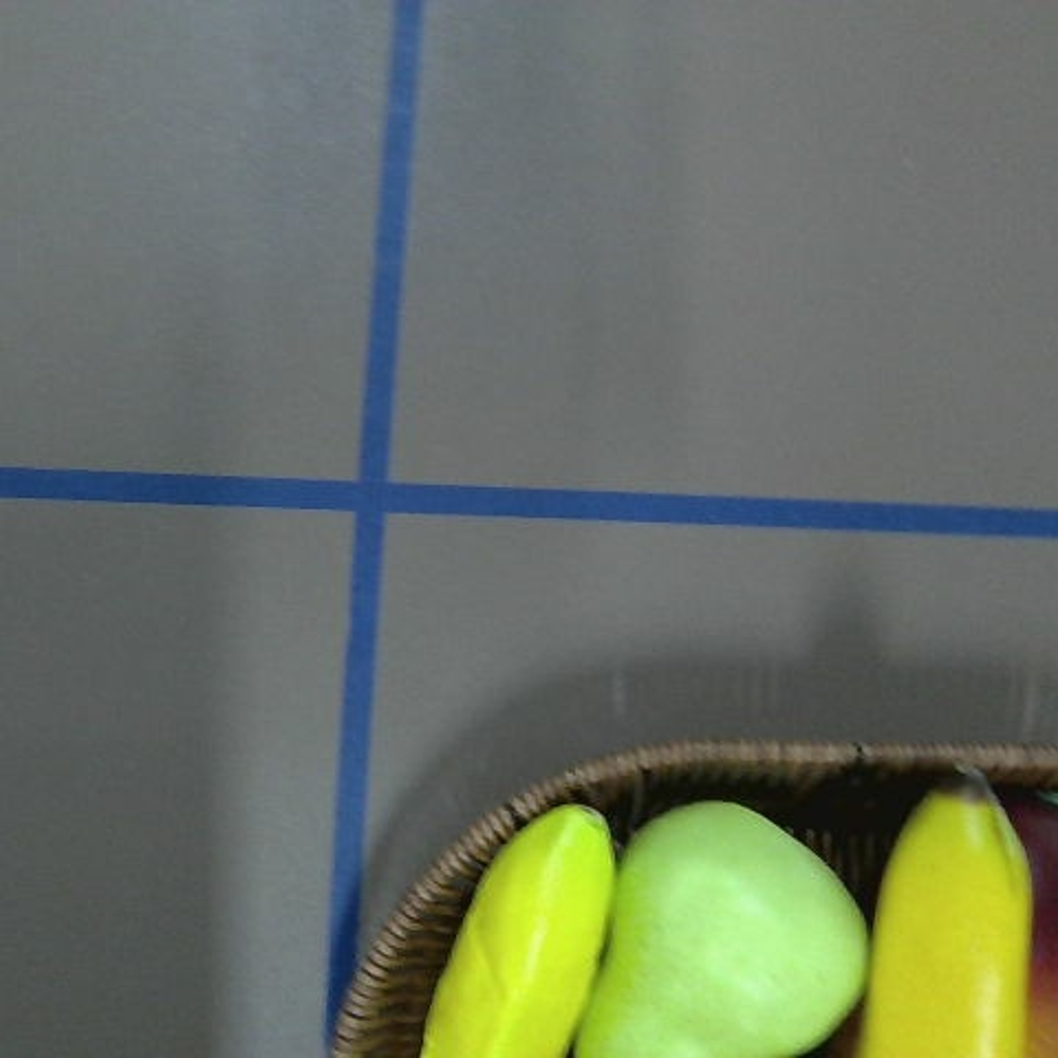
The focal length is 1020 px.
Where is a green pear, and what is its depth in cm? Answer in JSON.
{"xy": [737, 937], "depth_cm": 26.2}
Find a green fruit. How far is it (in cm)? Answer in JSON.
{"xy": [512, 990], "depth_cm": 28.1}
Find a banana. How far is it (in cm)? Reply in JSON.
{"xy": [948, 979], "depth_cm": 25.1}
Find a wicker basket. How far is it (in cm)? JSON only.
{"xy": [840, 794], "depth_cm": 31.3}
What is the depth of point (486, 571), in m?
0.341
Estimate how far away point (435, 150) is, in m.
0.341
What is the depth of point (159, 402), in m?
0.338
